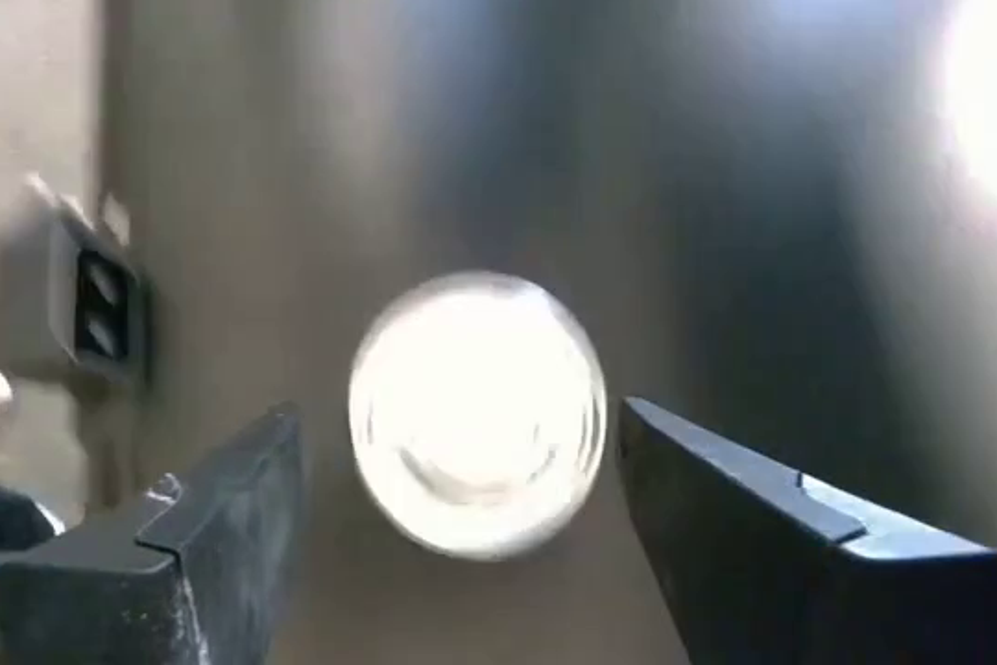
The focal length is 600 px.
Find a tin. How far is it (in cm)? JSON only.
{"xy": [475, 411], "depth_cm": 18.9}
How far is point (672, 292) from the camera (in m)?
0.240
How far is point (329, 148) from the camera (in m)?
0.256
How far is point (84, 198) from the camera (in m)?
0.248
